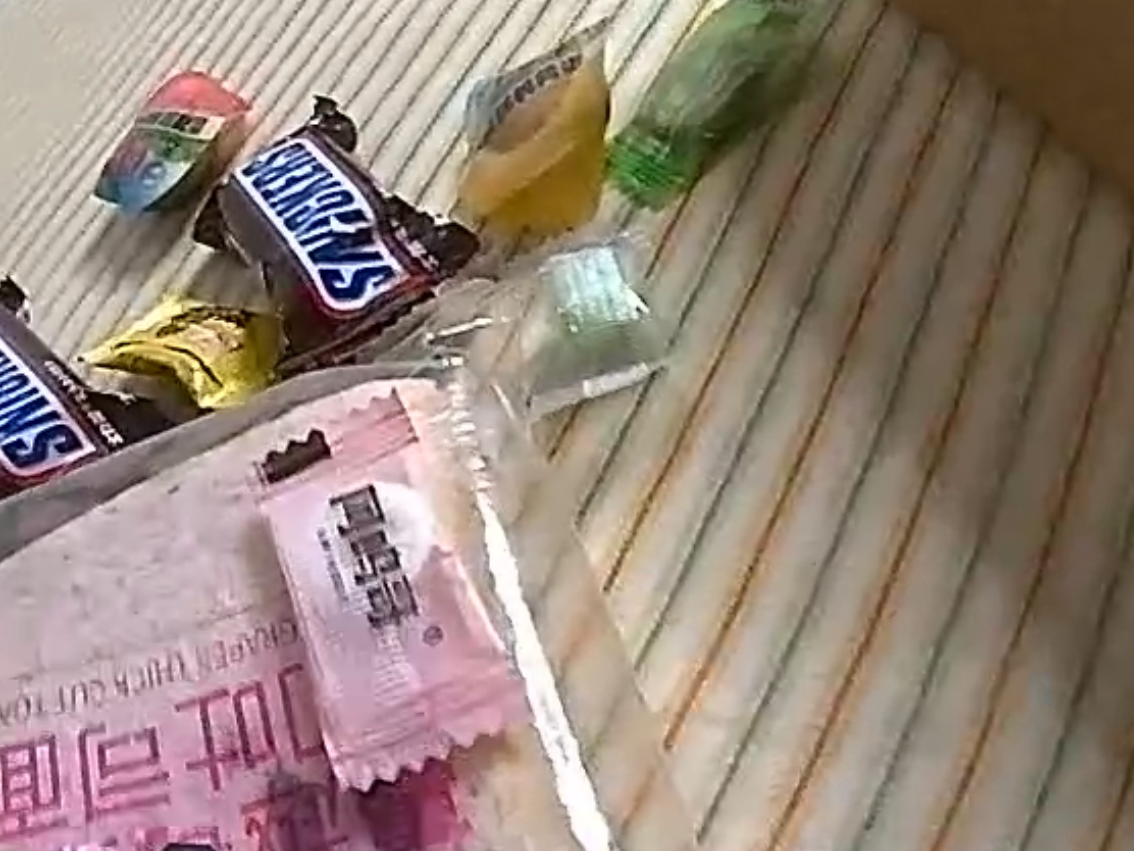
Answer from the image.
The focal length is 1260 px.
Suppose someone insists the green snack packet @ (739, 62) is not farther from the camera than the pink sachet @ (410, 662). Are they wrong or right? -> wrong
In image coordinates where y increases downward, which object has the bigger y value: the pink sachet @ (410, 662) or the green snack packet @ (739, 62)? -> the pink sachet
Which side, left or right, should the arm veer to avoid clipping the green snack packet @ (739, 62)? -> left
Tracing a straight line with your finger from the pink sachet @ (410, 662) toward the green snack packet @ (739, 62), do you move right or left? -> right
